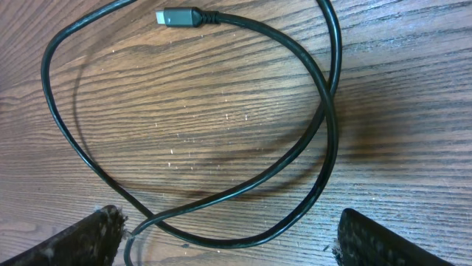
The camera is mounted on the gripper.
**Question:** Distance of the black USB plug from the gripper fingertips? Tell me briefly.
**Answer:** About 11.8 centimeters straight-line.

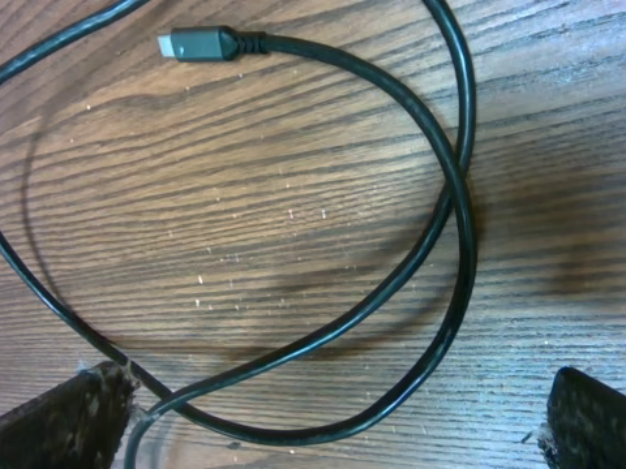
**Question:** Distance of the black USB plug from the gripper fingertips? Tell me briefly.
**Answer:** About 12.2 centimeters straight-line.

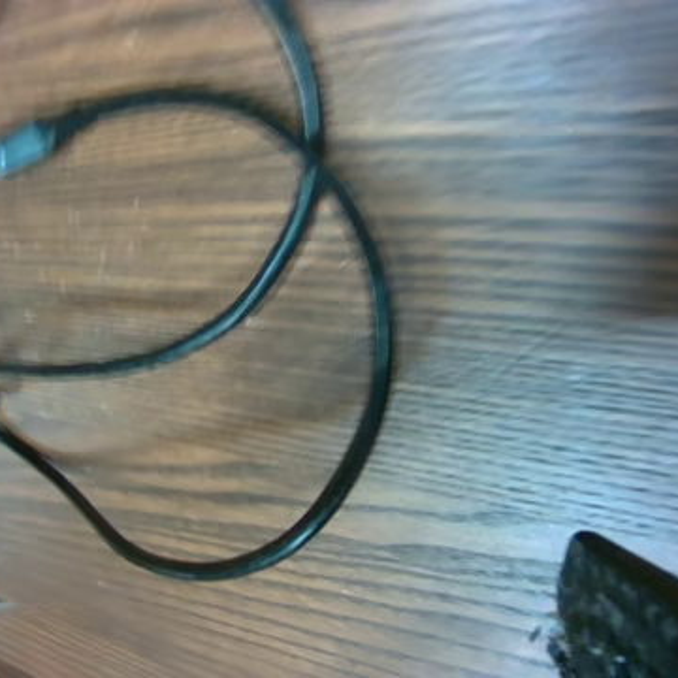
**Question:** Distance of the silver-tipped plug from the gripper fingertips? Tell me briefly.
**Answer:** About 13.7 centimeters straight-line.

